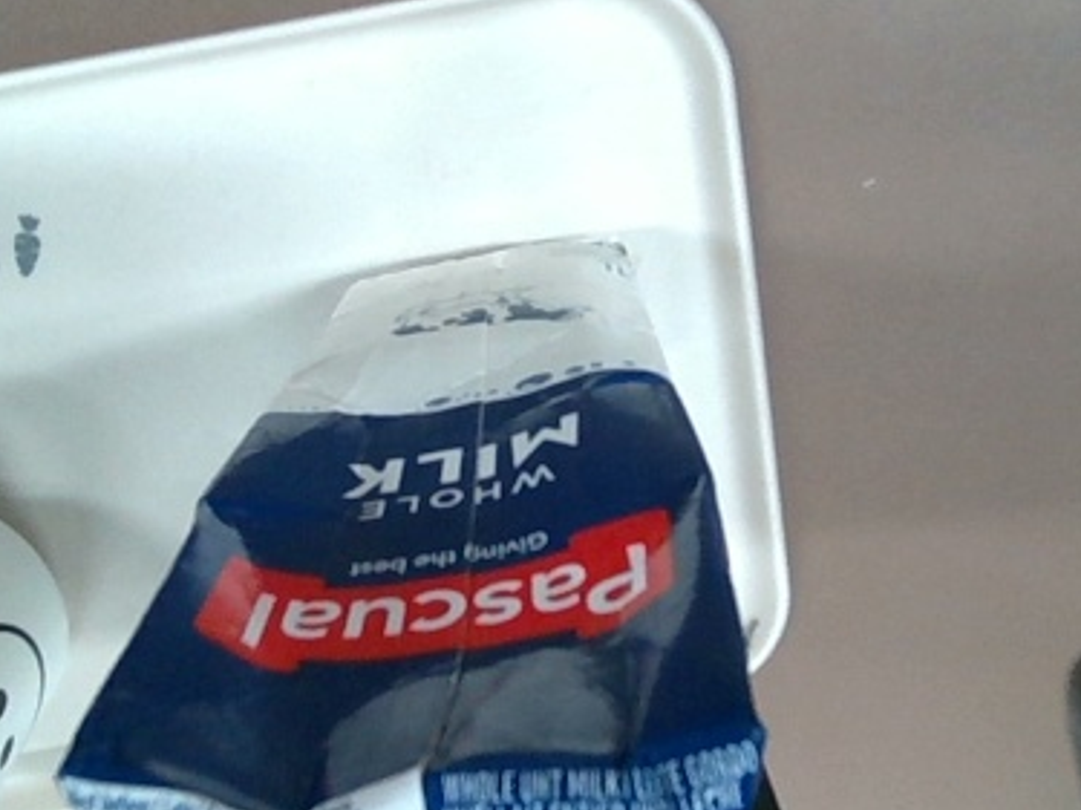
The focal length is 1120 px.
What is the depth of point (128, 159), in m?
0.298
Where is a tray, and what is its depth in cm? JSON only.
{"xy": [203, 217], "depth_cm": 30.3}
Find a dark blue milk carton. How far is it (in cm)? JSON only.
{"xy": [442, 652], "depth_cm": 12.1}
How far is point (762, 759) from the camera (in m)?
0.109
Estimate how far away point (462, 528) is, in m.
0.147
